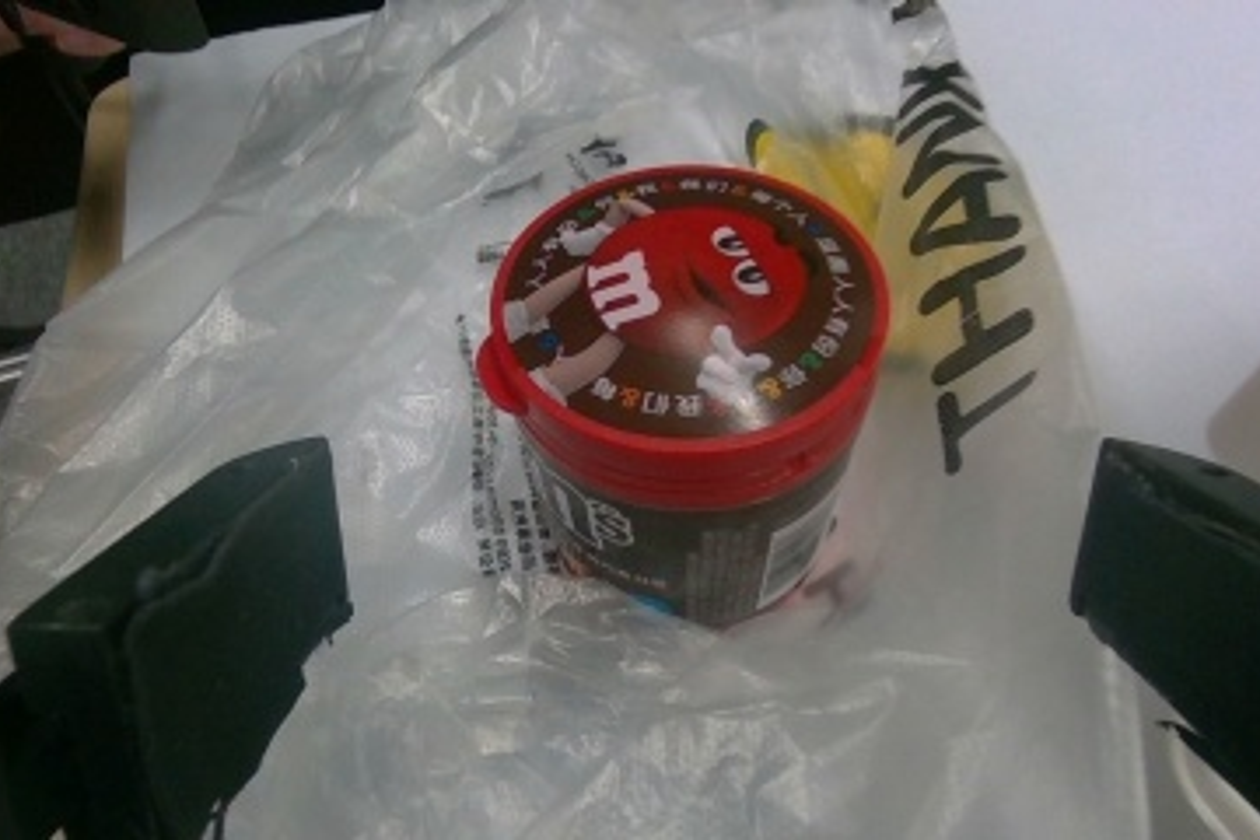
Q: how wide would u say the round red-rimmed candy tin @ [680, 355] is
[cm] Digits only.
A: 5.8
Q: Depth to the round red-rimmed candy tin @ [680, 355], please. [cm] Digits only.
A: 11.1
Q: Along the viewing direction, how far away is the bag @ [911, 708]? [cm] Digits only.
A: 12.5
